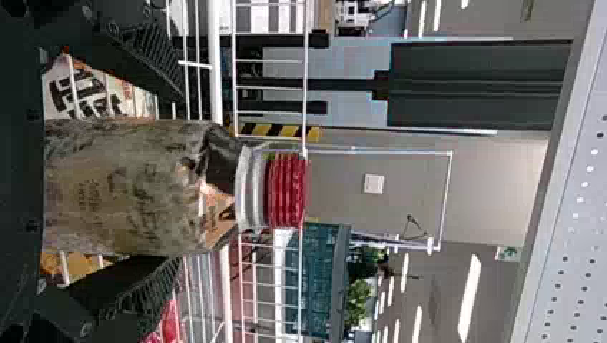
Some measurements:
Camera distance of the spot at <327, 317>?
1.310 metres

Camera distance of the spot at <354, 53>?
1.890 metres

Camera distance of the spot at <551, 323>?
0.333 metres

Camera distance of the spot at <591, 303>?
0.321 metres

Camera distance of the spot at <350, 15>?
8.253 metres

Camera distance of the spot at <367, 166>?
2.027 metres

